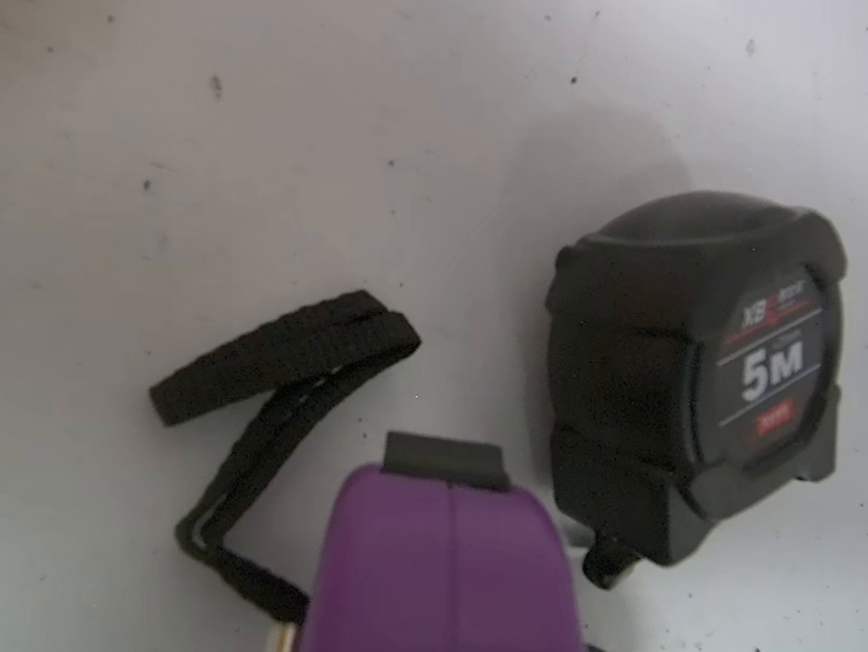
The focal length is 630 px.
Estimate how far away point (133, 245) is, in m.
0.107
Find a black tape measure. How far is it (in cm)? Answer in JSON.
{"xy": [692, 302], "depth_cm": 11.3}
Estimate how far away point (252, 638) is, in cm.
12.0
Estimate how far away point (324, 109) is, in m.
0.122
